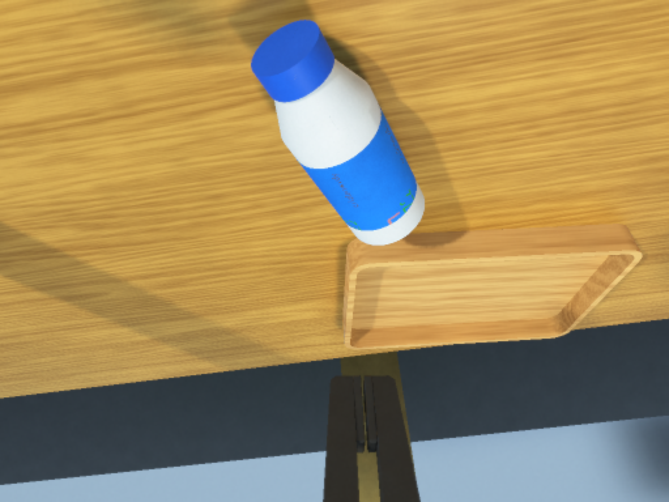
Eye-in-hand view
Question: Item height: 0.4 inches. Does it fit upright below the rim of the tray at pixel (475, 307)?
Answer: Yes.

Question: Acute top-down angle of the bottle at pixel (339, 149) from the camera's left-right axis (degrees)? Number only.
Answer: 64

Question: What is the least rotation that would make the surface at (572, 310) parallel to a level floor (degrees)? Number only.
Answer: 88

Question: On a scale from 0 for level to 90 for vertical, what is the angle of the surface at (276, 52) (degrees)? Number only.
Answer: 90

